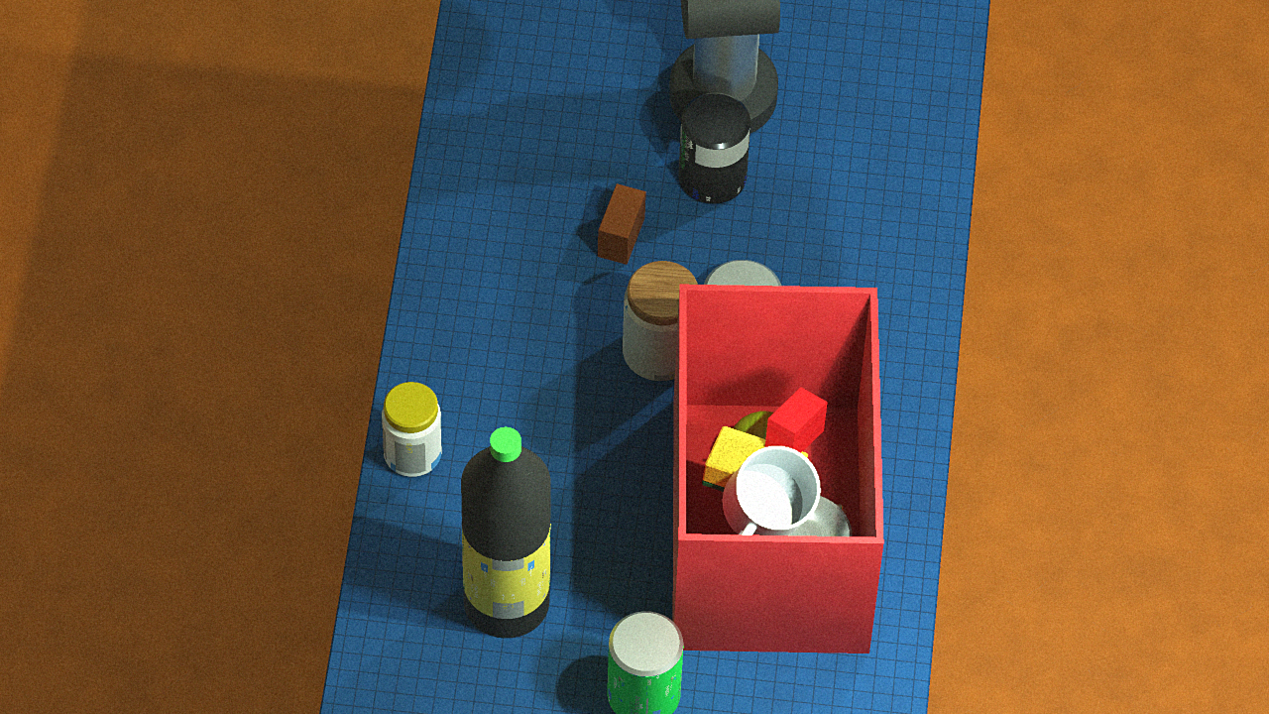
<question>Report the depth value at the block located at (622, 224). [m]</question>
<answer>4.91</answer>
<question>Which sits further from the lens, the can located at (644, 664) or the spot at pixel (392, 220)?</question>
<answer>spot at pixel (392, 220)</answer>
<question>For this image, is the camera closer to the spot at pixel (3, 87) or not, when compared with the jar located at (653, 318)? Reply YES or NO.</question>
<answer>NO</answer>
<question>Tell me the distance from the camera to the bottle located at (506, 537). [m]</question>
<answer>4.52</answer>
